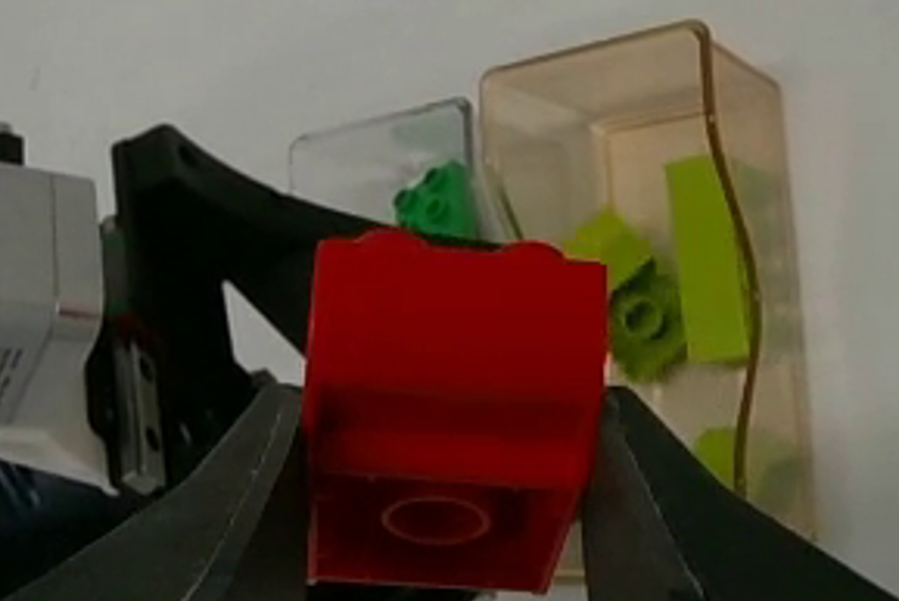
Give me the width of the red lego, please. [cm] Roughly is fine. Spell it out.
three centimetres

